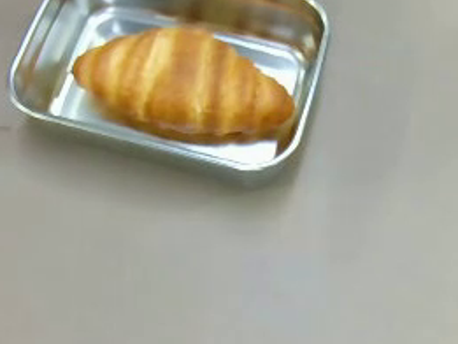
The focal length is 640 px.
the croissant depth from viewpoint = 39.1 centimeters
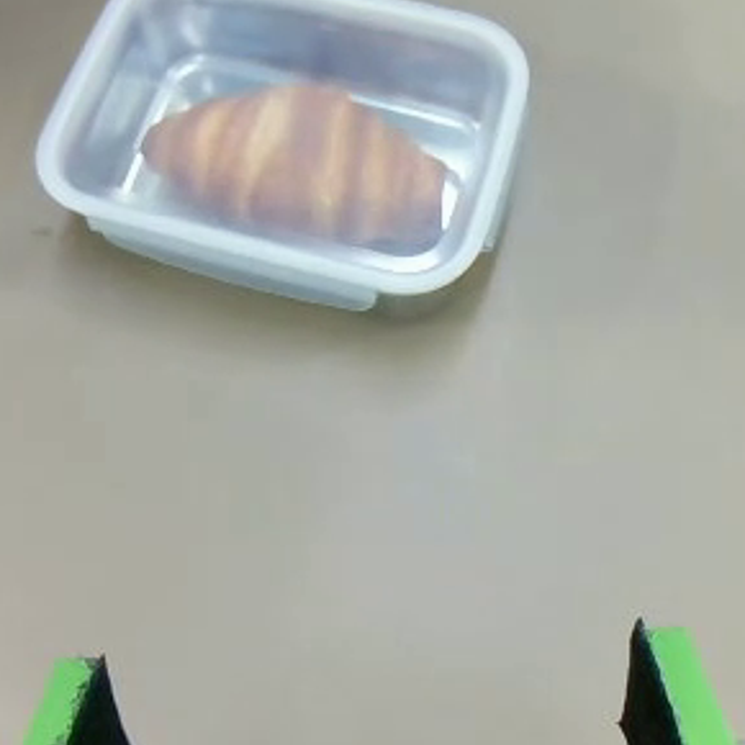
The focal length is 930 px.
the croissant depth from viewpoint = 39.1 centimeters
